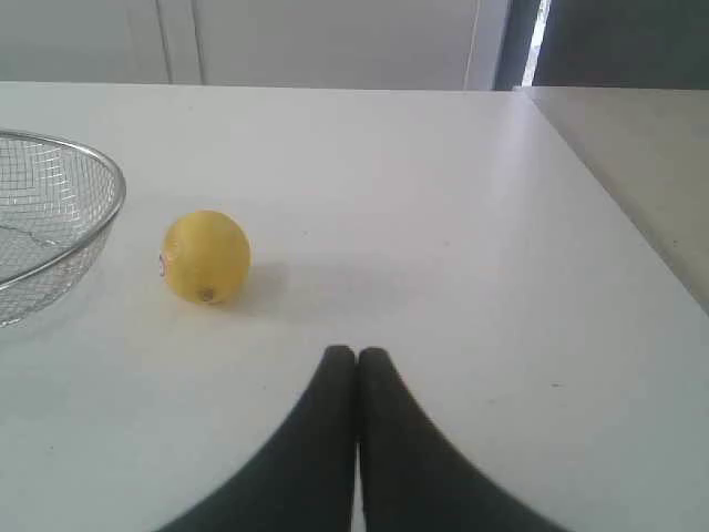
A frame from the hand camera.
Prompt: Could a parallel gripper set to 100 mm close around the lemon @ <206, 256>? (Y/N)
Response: Y

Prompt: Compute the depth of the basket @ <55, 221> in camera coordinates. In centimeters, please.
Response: approximately 42.3 cm

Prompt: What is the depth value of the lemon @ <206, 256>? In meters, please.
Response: approximately 0.337 m

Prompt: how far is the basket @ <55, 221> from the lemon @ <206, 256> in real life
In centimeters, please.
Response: approximately 16.5 cm

